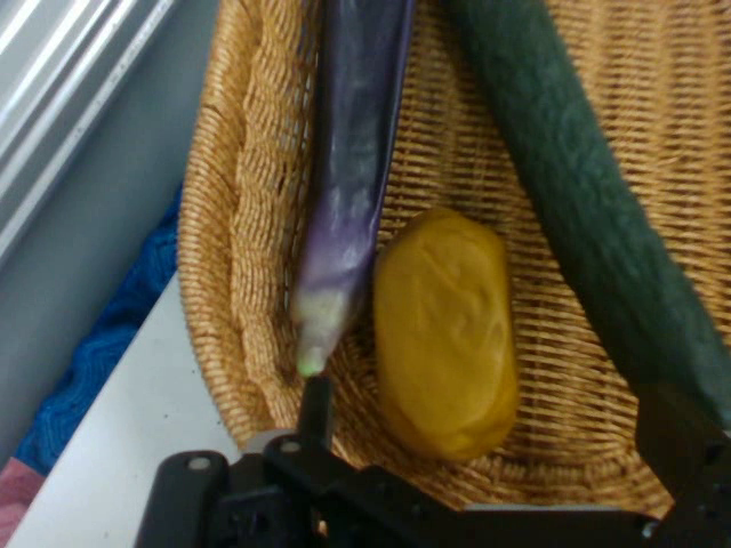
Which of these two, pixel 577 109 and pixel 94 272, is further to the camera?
pixel 94 272

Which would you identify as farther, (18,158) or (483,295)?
(18,158)

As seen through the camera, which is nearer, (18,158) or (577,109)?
(577,109)

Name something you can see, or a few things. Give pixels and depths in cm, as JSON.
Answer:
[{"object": "eggplant", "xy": [348, 171], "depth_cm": 27.8}, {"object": "yellow-orange oval vegetable", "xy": [446, 344], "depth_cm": 24.4}, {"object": "cucumber", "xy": [583, 194], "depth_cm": 24.0}]

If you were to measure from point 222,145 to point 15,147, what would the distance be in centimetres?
22.7

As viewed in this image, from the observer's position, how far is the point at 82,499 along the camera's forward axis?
0.955 feet

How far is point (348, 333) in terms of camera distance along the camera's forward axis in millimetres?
284

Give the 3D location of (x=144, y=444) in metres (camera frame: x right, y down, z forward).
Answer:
(-0.094, 0.073, 0.295)

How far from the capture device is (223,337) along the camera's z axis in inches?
8.97

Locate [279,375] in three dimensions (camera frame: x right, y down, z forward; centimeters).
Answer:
(-3.2, 3.8, 25.6)

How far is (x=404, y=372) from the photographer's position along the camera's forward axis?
24.6 centimetres

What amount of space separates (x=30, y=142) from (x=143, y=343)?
188 mm

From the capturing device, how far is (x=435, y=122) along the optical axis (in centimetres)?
31.0

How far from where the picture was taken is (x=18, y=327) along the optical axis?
0.50m

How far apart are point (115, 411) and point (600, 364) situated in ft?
0.68

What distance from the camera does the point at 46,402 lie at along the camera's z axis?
1.774ft

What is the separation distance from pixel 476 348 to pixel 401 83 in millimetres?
122

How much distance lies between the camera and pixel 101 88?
462 mm
